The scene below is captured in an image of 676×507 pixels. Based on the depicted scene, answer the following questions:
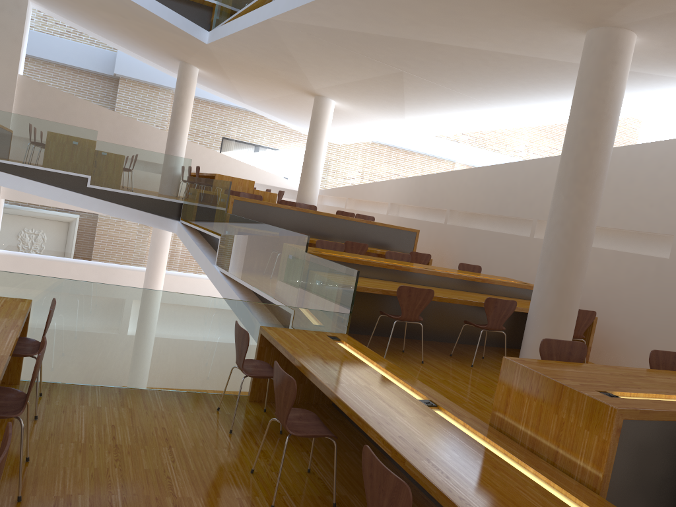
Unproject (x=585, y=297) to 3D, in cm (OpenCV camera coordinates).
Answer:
(309, 55, 730)

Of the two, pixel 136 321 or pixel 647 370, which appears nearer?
pixel 647 370

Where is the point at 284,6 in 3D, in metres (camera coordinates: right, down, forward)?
(-0.66, -3.02, 7.15)

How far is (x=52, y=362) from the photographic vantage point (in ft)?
13.9

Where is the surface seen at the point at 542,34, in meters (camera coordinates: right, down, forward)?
(2.01, -2.15, 5.75)

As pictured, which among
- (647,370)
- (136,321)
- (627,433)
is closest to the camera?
(627,433)

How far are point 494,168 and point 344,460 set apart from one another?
6568 mm

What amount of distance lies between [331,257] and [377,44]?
3.18 metres

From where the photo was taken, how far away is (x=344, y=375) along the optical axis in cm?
363

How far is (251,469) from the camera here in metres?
3.42

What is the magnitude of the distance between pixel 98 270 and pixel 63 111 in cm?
382

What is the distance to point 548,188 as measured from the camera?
8.14 m

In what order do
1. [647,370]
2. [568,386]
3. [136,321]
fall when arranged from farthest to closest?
[136,321], [647,370], [568,386]

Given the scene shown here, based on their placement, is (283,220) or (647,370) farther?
(283,220)

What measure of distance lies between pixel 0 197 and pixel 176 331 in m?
11.1

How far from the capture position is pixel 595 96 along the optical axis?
5199 millimetres

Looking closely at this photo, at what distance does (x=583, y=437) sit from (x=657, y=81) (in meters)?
5.21

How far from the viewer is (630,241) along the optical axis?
7091 millimetres

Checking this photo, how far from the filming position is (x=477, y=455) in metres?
2.71

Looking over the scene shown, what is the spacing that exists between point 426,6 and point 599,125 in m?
2.00

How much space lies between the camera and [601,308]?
23.2 ft

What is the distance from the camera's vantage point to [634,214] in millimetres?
6834

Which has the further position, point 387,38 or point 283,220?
point 283,220
